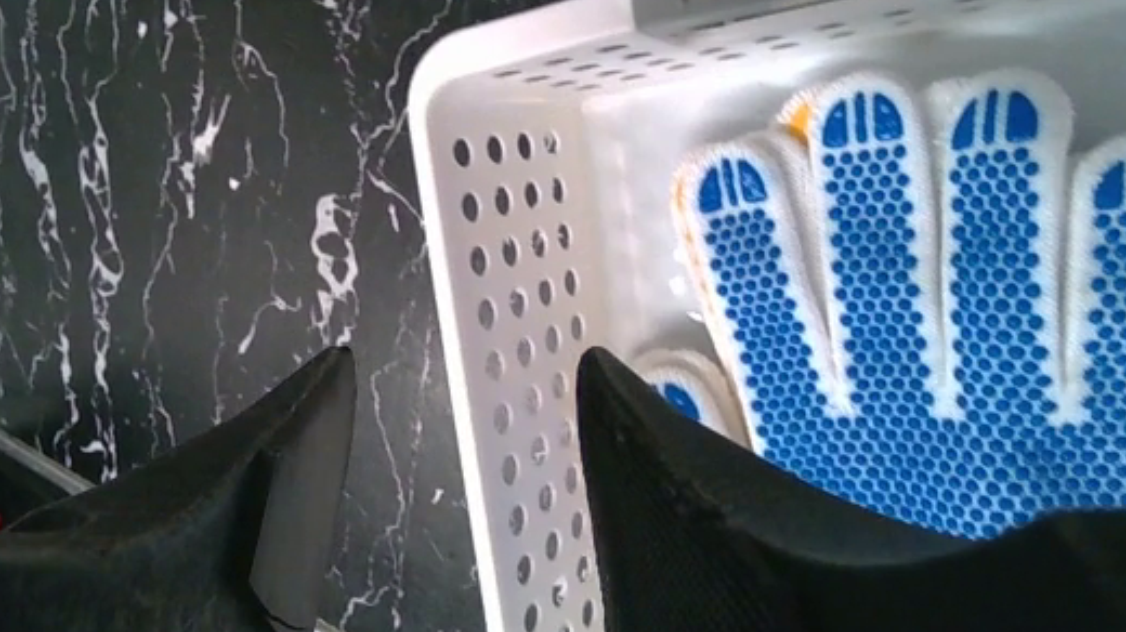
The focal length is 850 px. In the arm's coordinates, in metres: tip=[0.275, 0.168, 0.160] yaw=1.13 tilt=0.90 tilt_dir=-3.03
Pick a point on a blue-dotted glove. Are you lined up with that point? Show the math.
Blue-dotted glove: pixel (943, 340)
Where the gripper would land if lowered straight down: (693, 278)
Gap right in the image ~ 0.066 m
Gap up in the image ~ -0.009 m
Image right, in the arm's axes = (cos(yaw), sin(yaw)) = (cos(1.13), sin(1.13)) = (0.427, 0.904)
Image up, in the arm's axes = (-sin(yaw), cos(yaw)) = (-0.904, 0.427)
Move = gap right * image right + gap up * image up = 0.066 * (0.427, 0.904) + (-0.009) * (-0.904, 0.427) = (0.036, 0.056) m
Goal = tip + move = (0.275, 0.168) + (0.036, 0.056) = (0.311, 0.224) m
Distance to move = sqrt(0.036**2 + 0.056**2) = 0.067 m
Lined up (within 0.02 m)? 0.067 >= 0.02, so no
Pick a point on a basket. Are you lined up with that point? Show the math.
Basket: pixel (557, 115)
Where the gripper would land if lowered straight down: (693, 278)
Gap right in the image ~ -0.047 m
Gap up in the image ~ 0.046 m
Image right, in the arm's axes = (cos(yaw), sin(yaw)) = (cos(1.13), sin(1.13)) = (0.427, 0.904)
Image up, in the arm's axes = (-sin(yaw), cos(yaw)) = (-0.904, 0.427)
Move = gap right * image right + gap up * image up = -0.047 * (0.427, 0.904) + 0.046 * (-0.904, 0.427) = (-0.062, -0.023) m
Goal = tip + move = (0.275, 0.168) + (-0.062, -0.023) = (0.213, 0.145) m
Distance to move = sqrt((-0.062)**2 + (-0.023)**2) = 0.066 m
Lined up (within 0.02 m)? 0.066 >= 0.02, so no
